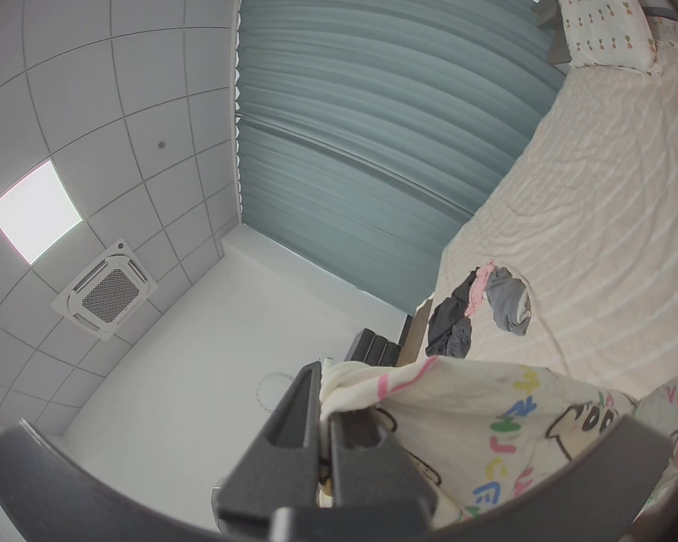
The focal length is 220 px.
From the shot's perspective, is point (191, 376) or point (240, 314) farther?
point (240, 314)

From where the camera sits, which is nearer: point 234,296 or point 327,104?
point 327,104

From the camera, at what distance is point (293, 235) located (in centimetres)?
285.4

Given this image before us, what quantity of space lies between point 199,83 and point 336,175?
5.179 ft

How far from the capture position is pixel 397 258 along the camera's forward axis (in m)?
2.410

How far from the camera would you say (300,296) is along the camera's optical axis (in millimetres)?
2914

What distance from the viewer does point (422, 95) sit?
47.75 inches

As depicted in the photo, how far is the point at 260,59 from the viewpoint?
1.336 m

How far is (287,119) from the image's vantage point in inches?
67.64

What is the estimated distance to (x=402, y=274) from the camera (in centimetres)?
255.4

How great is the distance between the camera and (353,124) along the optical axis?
156.2 cm

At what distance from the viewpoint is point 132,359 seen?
76.69 inches

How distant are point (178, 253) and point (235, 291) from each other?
38.57 inches

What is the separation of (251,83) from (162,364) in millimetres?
3345

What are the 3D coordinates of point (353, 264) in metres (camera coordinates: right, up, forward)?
(0.185, 0.085, 2.749)

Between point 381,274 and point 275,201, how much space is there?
161.3 cm

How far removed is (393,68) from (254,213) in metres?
2.471

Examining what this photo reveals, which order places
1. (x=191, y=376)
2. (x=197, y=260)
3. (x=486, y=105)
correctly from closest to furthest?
(x=486, y=105), (x=191, y=376), (x=197, y=260)

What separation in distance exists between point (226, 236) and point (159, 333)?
1677mm

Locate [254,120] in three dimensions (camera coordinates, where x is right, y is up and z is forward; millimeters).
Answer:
(-863, 1567, 1831)

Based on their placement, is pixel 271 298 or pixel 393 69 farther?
pixel 271 298

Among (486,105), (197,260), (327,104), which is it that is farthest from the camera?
(197,260)

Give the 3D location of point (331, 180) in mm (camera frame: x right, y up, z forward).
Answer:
(-62, 893, 2032)
